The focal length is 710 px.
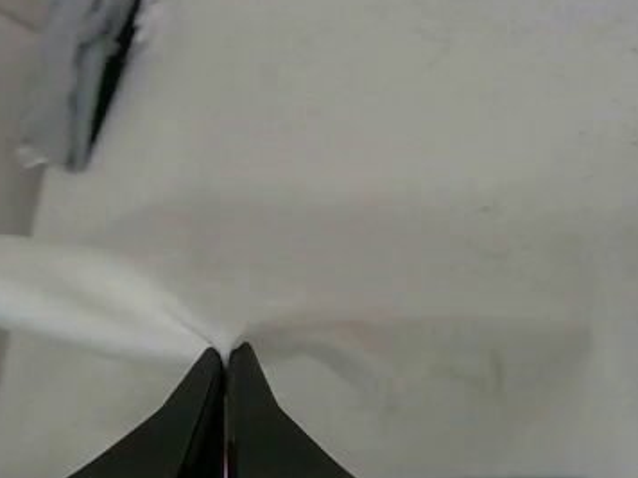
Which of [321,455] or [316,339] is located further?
[316,339]

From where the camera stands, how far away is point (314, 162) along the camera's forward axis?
0.48m

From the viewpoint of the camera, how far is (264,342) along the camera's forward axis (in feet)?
1.52

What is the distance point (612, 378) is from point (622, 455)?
31 millimetres

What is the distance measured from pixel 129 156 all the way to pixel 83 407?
0.25 m

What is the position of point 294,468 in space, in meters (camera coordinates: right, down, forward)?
(-0.003, 0.027, 0.083)

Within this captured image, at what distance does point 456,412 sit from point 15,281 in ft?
0.70

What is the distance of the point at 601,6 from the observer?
1.195 feet

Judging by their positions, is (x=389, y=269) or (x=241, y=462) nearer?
(x=241, y=462)

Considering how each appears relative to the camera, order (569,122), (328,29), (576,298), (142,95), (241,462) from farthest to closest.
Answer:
1. (142,95)
2. (328,29)
3. (569,122)
4. (576,298)
5. (241,462)

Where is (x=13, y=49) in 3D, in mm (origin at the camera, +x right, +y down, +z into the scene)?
(-411, -256, 922)

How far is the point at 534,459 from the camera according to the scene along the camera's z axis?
0.31 meters

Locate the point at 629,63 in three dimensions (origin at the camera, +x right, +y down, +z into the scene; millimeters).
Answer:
(143, -81, 343)

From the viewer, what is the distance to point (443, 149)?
0.41 meters

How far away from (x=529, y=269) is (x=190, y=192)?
324 millimetres

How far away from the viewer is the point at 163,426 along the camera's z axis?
0.10 metres

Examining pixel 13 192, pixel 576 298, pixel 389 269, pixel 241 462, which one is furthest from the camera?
pixel 13 192

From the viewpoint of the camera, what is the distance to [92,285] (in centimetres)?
26.3

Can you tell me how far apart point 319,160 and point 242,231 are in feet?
0.27

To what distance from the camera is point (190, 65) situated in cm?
65.9

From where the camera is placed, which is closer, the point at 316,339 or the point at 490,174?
the point at 490,174

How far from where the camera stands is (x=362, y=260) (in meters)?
0.42

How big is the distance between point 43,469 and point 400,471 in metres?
0.41
